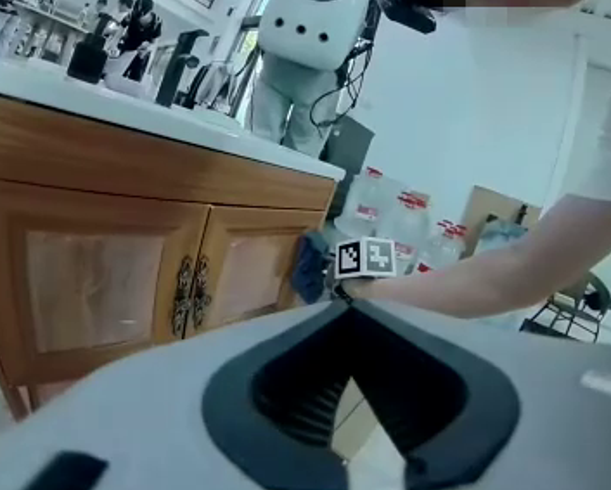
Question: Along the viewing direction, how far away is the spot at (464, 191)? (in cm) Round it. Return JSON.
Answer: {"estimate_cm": 205}

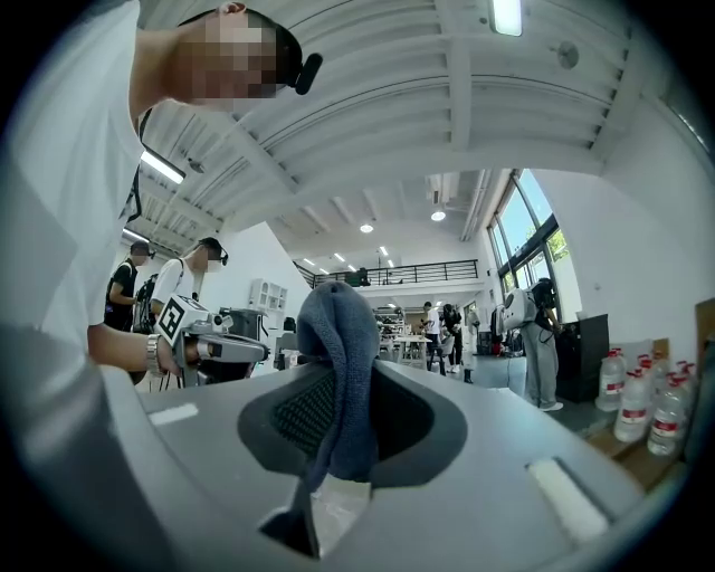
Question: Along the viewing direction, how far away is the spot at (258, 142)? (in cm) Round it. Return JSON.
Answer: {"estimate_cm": 128}

